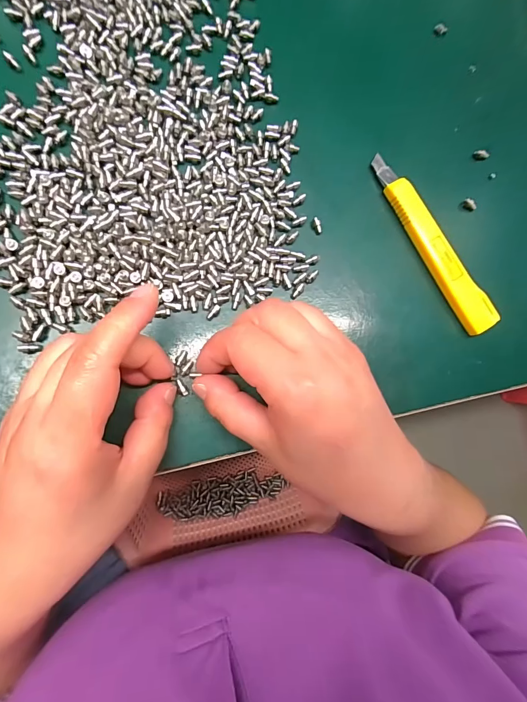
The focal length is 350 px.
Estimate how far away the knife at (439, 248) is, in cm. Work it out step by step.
Opposite edges: (374, 159), (488, 330)
Real size across the view: about 13.6 cm
Size in the image = sqrt((488 - 374)^2 + (330 - 159)^2) = 206 px
Distance = focal length * real size / size in the image = 350 * 13.6 / 206 = 23.1 cm
